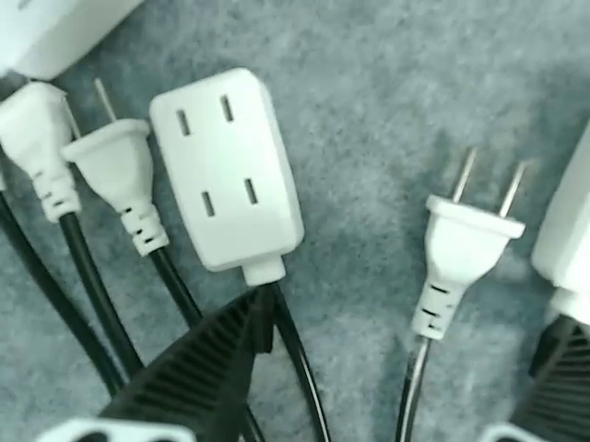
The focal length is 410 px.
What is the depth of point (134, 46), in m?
0.124
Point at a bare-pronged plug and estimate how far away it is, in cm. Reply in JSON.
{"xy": [465, 243], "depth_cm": 10.9}
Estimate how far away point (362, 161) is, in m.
0.120
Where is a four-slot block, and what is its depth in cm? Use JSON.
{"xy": [226, 171], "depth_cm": 10.6}
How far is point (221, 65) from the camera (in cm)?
12.2
